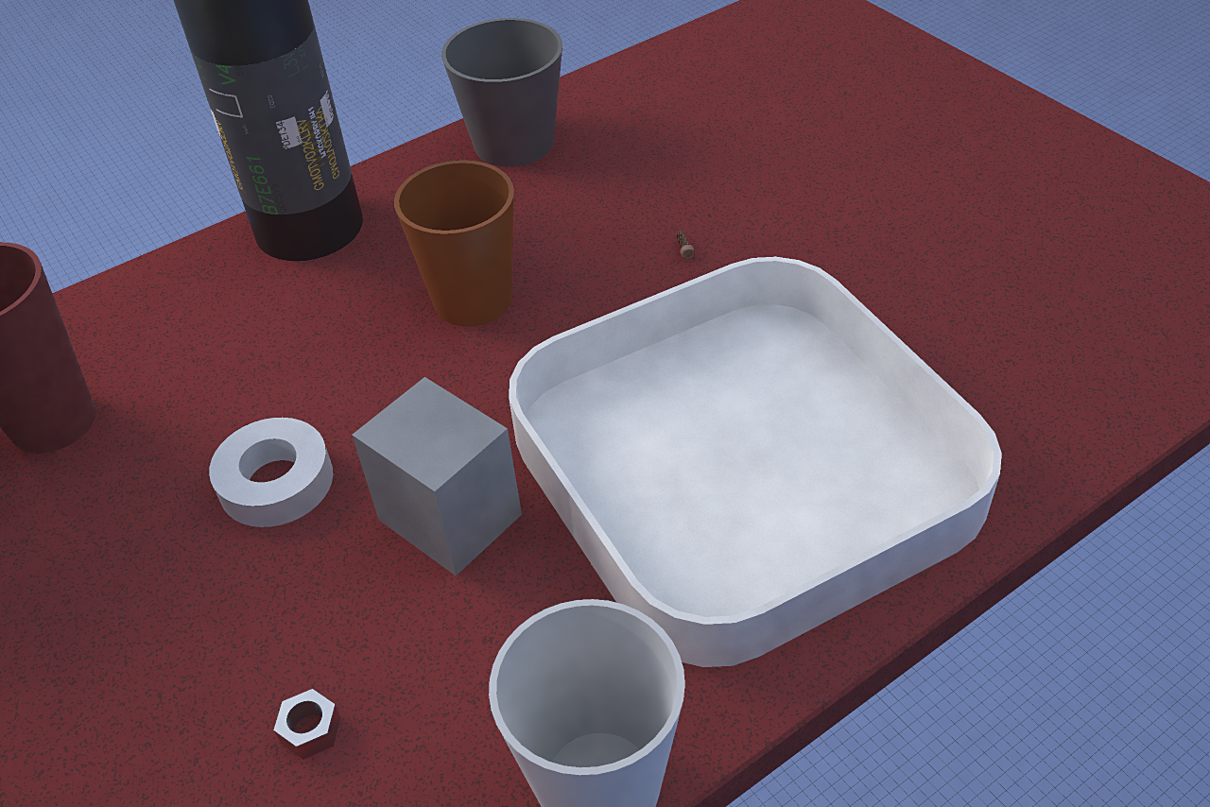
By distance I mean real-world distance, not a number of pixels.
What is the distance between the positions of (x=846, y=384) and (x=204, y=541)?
376 millimetres

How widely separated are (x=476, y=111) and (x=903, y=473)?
0.397m

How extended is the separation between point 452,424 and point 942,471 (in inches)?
10.60

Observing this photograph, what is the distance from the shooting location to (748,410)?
68.4 centimetres

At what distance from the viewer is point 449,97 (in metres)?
2.634

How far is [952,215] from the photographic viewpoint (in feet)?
2.627

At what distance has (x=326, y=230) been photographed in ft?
2.600

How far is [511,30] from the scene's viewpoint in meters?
0.860

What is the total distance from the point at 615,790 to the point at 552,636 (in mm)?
71

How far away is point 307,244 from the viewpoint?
0.794m

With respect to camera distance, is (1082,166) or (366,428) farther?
(1082,166)

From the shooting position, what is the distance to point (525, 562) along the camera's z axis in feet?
2.041

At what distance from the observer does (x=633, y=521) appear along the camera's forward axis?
633 mm

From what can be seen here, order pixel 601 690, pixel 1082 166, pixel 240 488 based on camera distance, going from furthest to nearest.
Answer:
pixel 1082 166, pixel 240 488, pixel 601 690

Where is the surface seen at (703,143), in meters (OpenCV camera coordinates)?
(0.073, -0.194, 0.873)

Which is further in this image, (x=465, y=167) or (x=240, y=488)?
(x=465, y=167)

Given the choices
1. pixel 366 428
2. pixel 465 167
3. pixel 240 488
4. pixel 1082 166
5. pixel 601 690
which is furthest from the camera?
pixel 1082 166

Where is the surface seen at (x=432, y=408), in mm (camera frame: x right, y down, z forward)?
(-89, 3, 604)

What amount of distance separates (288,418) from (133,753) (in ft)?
0.662

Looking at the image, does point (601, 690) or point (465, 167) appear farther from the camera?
point (465, 167)

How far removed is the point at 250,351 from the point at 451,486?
23.6cm

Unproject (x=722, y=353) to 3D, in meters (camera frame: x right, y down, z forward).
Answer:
(0.072, -0.030, 0.717)

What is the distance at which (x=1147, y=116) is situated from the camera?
2450mm
